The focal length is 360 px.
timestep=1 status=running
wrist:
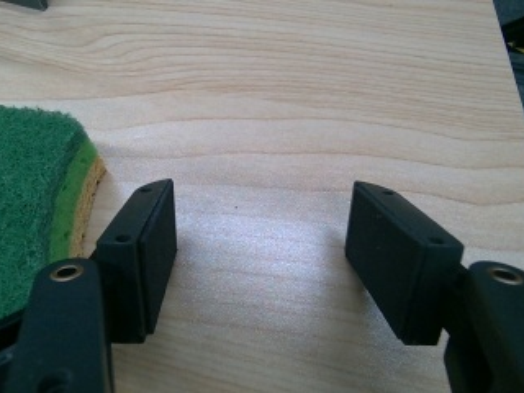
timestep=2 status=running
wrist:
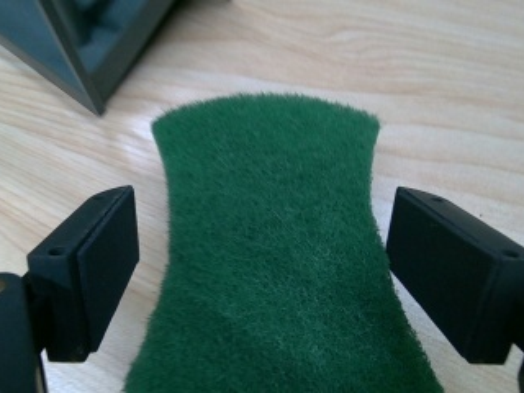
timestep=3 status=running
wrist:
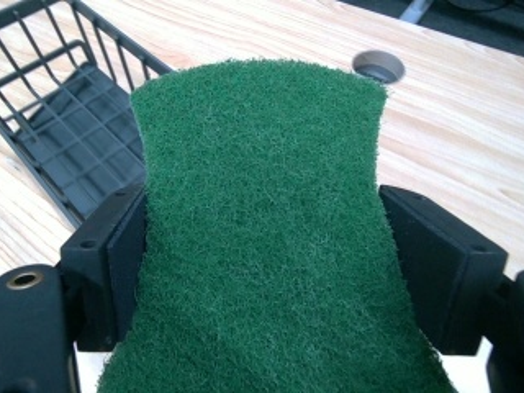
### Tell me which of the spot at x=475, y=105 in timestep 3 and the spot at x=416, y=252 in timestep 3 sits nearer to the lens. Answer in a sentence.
That would be the spot at x=416, y=252 in timestep 3.

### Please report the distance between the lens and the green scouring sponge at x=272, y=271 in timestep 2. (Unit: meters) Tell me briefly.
Roughly 0.094 m from the viewpoint.

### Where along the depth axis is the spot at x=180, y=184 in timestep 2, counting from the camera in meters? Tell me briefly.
0.106 m or so.

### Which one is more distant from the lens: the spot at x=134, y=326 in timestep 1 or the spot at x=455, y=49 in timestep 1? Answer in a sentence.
It's the spot at x=455, y=49 in timestep 1.

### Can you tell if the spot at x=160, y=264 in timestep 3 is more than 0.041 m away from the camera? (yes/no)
Yes.

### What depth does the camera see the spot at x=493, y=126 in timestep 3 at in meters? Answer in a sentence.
It's roughly 0.317 m from the lens.

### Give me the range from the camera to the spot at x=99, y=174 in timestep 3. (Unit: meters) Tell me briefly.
0.239 m.

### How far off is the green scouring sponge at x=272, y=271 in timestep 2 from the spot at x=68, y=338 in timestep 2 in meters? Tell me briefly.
About 0.050 m.

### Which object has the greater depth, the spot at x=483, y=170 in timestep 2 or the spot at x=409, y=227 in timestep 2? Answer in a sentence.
The farther one is the spot at x=483, y=170 in timestep 2.

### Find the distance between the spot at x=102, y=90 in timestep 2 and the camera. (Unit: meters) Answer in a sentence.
It's roughly 0.142 m from the lens.

